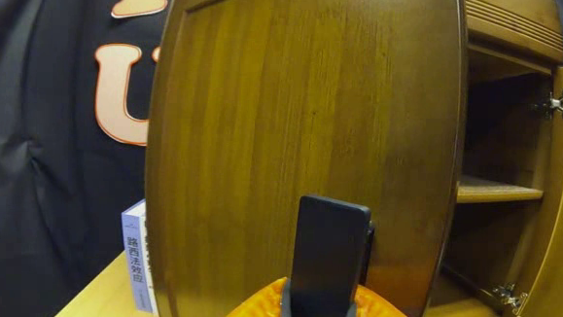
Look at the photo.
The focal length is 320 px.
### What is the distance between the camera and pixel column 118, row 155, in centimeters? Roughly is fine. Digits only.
84

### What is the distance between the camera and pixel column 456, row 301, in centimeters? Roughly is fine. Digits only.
50

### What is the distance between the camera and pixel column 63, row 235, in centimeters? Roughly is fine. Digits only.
82

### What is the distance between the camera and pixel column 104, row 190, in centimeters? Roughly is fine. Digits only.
86

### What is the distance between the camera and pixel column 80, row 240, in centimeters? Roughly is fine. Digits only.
87

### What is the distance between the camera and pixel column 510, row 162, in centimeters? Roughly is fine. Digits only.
44

